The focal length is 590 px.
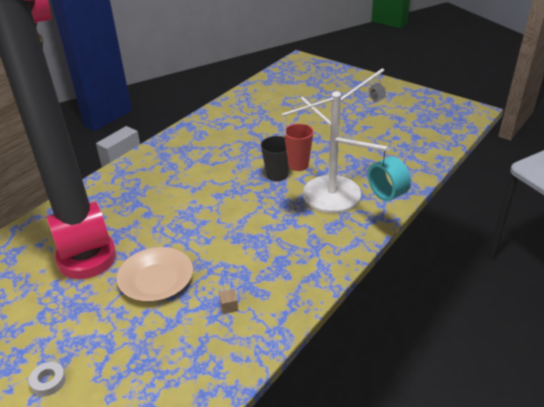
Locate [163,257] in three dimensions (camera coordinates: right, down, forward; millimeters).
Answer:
(-251, 125, 1366)

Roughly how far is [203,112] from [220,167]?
1.058ft

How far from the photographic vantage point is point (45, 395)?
3.598 ft

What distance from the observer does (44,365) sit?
1.13m

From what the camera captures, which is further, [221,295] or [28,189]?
[28,189]

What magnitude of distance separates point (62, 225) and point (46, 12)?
1.578ft

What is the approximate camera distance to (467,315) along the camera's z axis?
219.5 cm

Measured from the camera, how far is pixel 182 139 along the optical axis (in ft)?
5.85

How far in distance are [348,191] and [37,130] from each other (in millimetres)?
768

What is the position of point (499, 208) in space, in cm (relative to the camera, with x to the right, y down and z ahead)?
(103.8, 2.2, 267.7)

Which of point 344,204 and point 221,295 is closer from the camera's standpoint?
point 221,295

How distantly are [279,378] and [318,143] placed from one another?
0.82m

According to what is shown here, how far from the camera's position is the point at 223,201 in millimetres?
1542

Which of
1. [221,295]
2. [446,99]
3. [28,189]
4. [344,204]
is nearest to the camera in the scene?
[221,295]

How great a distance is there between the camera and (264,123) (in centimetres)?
184.6

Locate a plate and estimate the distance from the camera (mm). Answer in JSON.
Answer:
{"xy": [155, 274], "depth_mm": 1334}

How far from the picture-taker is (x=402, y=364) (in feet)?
6.67

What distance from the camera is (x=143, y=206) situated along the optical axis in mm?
1534

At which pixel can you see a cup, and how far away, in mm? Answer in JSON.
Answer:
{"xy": [299, 146], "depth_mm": 1338}
